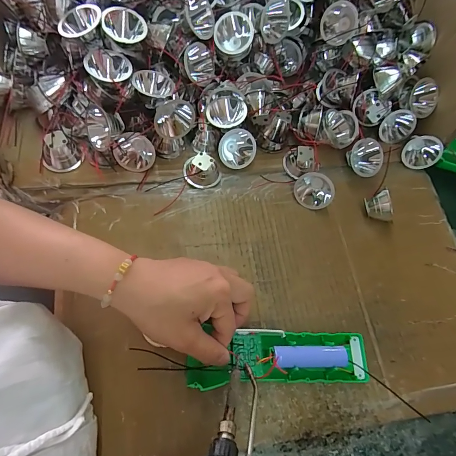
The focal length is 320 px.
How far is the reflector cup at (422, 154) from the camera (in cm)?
39.5
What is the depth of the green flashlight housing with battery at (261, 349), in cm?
28.0
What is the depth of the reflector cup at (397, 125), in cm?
40.0
